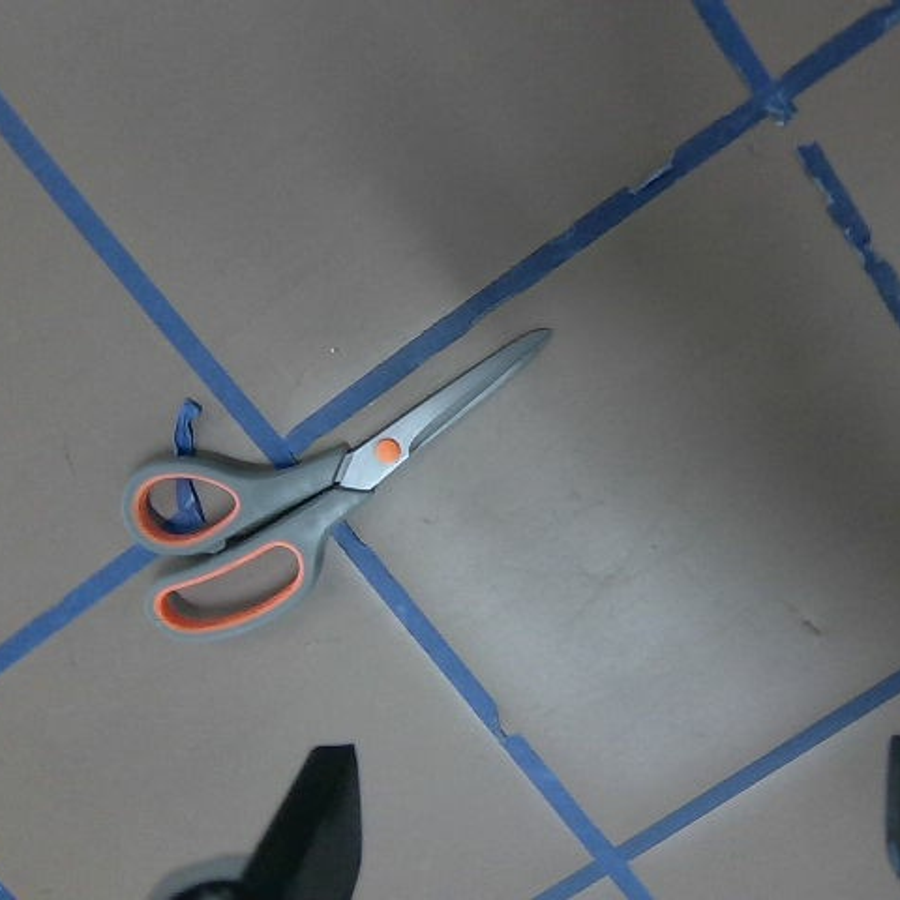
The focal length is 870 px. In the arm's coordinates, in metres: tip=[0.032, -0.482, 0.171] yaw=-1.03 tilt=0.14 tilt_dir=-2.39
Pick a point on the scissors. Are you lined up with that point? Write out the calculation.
Scissors: at (278, 514)
Going straight down, the gripper lands at: (567, 494)
Error right in the picture ≈ -0.108 m
Error up in the picture ≈ -0.005 m
Picture right, in the arm's axes = (cos(yaw), sin(yaw)) = (cos(-1.03), sin(-1.03)) = (0.515, -0.857)
Picture up, in the arm's axes = (-sin(yaw), cos(yaw)) = (0.857, 0.515)
Move = error right × picture right + error up × picture up = -0.108 × (0.515, -0.857) + (-0.005) × (0.857, 0.515) = (-0.060, 0.090) m
Target = tip + move = (0.032, -0.482) + (-0.060, 0.090) = (-0.028, -0.392) m
Distance to move = √((-0.060)² + 0.090²) = 0.108 m
Lined up (within 0.02 m)? 0.108 ≥ 0.02, so no
